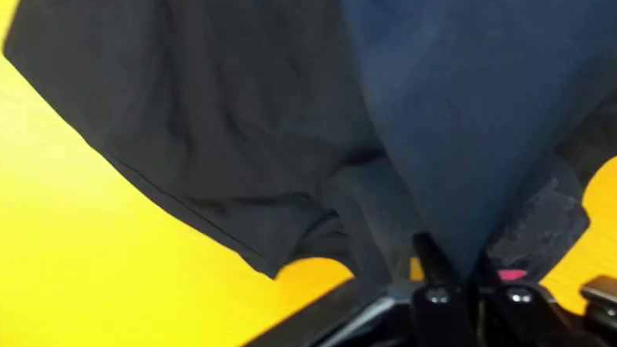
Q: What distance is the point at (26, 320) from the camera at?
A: About 16.6 in.
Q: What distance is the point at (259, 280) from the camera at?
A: About 15.3 in.
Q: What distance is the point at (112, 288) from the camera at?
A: About 15.8 in.
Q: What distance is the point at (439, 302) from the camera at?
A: About 4.6 in.
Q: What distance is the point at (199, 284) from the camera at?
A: About 15.5 in.
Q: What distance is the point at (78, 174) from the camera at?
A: About 14.5 in.
